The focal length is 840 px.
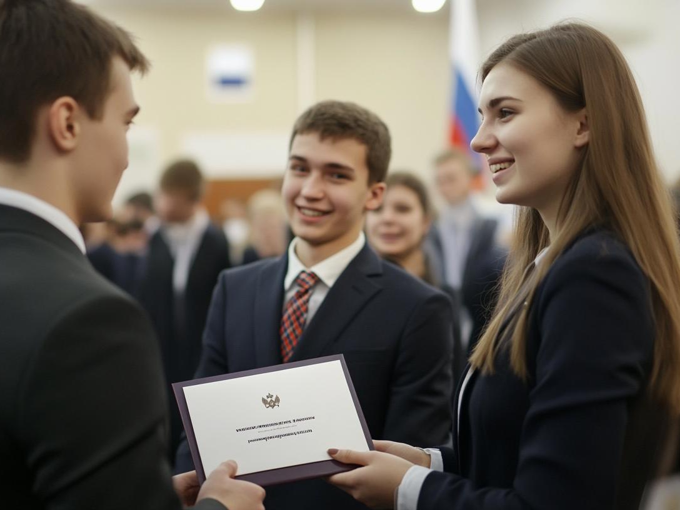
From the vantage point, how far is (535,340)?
1432 mm

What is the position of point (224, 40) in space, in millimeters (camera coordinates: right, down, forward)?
(-1795, -3330, 12960)

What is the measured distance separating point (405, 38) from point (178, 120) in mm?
3906

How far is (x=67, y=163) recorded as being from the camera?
1254mm

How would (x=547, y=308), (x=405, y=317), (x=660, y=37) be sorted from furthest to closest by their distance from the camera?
(x=660, y=37), (x=405, y=317), (x=547, y=308)

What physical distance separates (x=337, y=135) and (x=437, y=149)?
11.9m

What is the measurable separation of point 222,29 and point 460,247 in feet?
27.8

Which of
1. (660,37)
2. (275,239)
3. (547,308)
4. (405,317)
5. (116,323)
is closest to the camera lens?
(116,323)

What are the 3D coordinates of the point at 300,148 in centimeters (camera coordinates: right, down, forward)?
(-11, -29, 229)

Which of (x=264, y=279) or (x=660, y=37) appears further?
(x=660, y=37)

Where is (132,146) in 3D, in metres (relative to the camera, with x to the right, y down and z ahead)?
(-3.17, -1.66, 12.68)

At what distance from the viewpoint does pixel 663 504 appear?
3.73 metres

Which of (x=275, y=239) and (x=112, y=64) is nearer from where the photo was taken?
(x=112, y=64)

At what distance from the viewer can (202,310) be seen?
184 inches

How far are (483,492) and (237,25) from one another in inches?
485

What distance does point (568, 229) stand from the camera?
1.48 m

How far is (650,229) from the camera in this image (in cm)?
147

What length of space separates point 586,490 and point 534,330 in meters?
0.27

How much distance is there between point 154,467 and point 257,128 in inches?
480

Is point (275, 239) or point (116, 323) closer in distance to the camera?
point (116, 323)

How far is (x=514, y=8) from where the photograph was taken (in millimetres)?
12151

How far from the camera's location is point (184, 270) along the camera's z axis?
16.5ft

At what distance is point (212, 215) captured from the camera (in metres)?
13.1
